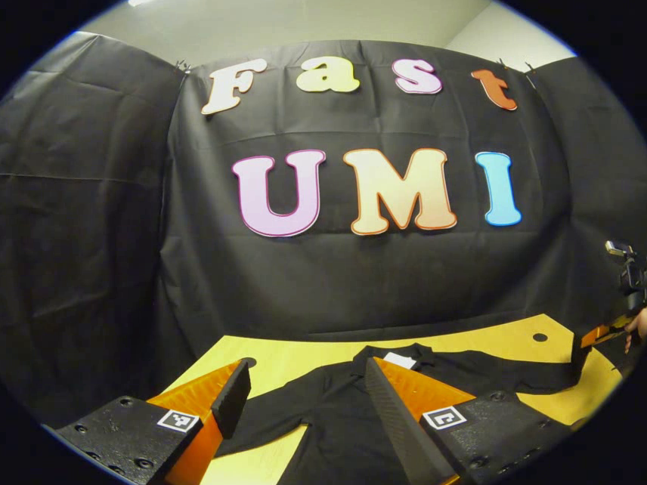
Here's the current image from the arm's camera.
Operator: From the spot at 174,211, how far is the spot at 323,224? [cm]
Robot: 56.0 cm.
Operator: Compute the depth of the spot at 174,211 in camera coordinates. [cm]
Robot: 76.2 cm.
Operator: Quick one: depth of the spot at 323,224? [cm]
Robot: 71.3 cm.
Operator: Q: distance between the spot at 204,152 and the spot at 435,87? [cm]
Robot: 95.9 cm.
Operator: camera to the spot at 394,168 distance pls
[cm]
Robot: 69.7 cm.
